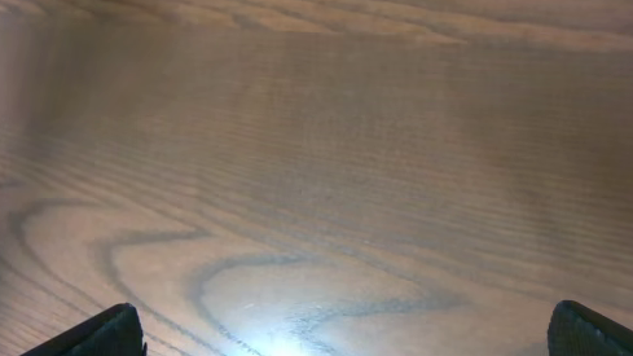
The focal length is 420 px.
**Which is closer to where the photo was taken from, point x=281, y=135 or point x=144, y=26?**
point x=281, y=135

**What's the depth to point x=625, y=158? I need it in mm. Say it as you would aloud.**
two hundred fifty-three millimetres

**Compute the norm of the vector from point x=585, y=258 to point x=27, y=249. I need it in mm. Say it as you would aloud.**
four hundred fifty-five millimetres

**Estimate the distance between the camera and point x=40, y=206. I need it in mm. Say it as you would aloud.**
four hundred four millimetres

**What distance is point x=585, y=258 from the camera at? I need it in mm. Say it as you would aloud.**
two hundred forty-seven millimetres

**Point x=174, y=317 or point x=27, y=249: which one is nearer the camera?**
point x=174, y=317

**From point x=625, y=158, how far is point x=281, y=135? I need it in mm. Say it as you would aloud.**
two hundred thirty-nine millimetres

